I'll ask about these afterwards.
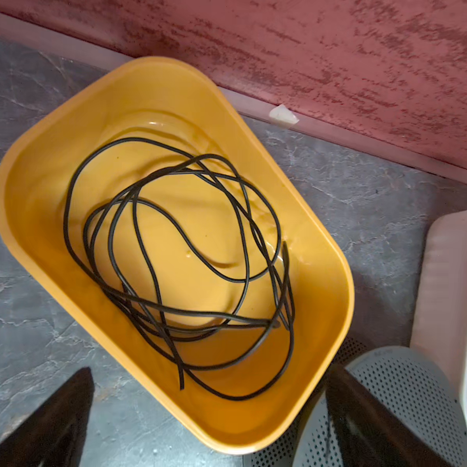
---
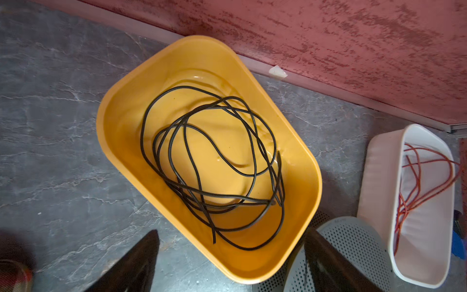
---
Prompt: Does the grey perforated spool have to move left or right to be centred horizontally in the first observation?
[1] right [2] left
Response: 2

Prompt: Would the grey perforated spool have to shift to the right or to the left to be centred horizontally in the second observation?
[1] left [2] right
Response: 1

